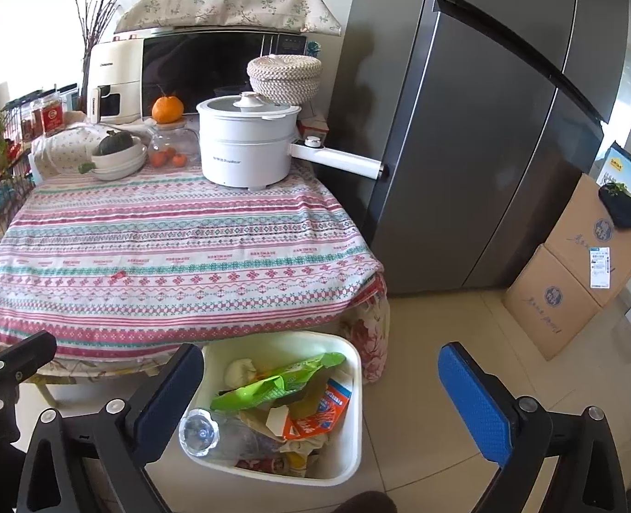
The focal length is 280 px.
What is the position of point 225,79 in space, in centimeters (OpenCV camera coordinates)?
(-24.0, -47.1, 62.3)

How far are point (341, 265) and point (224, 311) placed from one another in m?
0.19

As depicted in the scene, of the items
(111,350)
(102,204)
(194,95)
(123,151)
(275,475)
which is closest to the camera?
(275,475)

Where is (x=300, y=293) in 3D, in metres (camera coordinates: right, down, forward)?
(-0.021, 0.051, 0.393)

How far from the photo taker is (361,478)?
44.5 cm

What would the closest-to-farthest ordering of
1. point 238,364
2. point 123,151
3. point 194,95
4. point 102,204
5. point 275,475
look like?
point 275,475
point 238,364
point 102,204
point 123,151
point 194,95

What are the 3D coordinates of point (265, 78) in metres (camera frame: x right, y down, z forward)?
(-0.105, -0.370, 0.500)

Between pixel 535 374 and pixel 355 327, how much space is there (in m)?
0.73

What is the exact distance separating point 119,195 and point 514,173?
98.3 centimetres

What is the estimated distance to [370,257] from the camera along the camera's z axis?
17.89 inches

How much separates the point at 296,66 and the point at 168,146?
1.216 ft

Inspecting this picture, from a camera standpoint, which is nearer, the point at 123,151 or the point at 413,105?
the point at 413,105

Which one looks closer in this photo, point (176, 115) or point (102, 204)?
point (102, 204)

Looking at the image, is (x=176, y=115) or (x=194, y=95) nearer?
(x=176, y=115)

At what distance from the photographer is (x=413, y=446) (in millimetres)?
506

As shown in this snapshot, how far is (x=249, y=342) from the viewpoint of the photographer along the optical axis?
0.43m

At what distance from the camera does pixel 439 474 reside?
17.73 inches

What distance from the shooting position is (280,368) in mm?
450

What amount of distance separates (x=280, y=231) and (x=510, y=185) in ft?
2.02

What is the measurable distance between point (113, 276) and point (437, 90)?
2.116 feet

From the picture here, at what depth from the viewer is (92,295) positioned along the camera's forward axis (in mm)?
324

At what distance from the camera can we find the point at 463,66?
39.8cm

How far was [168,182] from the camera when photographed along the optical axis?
0.59m
